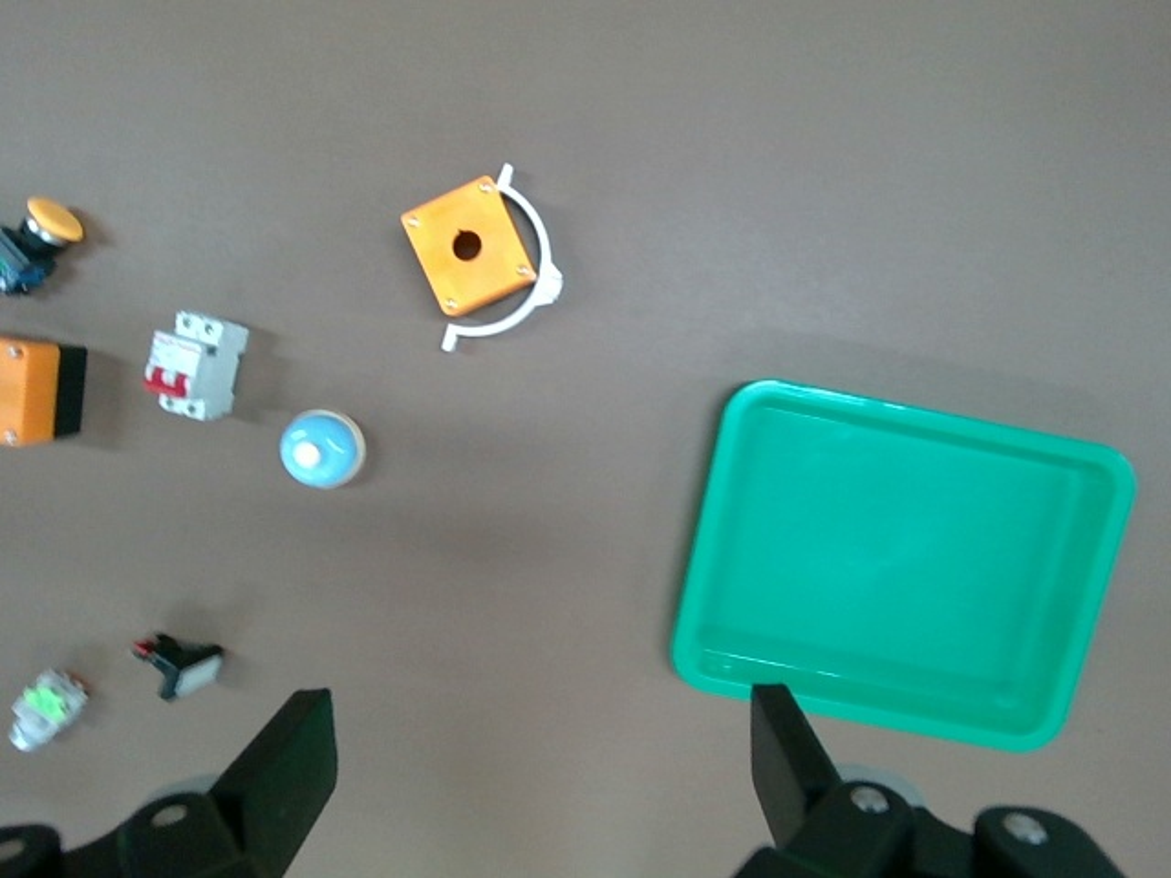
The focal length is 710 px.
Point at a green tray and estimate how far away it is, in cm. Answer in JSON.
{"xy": [901, 562], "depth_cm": 59.2}
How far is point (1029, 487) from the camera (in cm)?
58.0
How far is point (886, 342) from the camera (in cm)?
56.9
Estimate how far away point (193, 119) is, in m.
0.560
